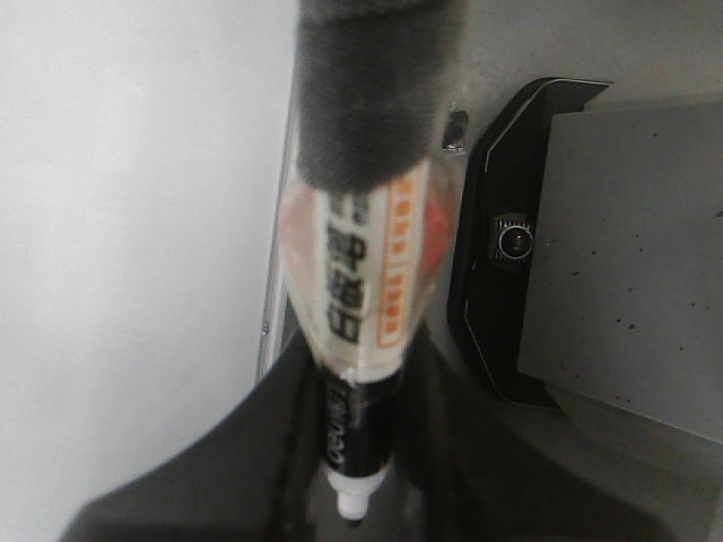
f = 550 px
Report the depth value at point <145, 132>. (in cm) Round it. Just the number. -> 26
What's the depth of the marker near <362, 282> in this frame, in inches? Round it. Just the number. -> 3
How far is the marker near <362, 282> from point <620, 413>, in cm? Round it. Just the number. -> 59
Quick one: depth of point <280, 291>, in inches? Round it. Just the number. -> 13
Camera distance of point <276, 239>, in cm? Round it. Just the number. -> 33
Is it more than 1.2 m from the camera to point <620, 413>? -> No
